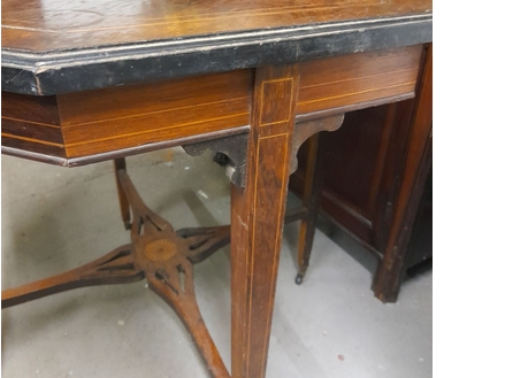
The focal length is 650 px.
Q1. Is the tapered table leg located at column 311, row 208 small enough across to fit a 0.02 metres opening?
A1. no

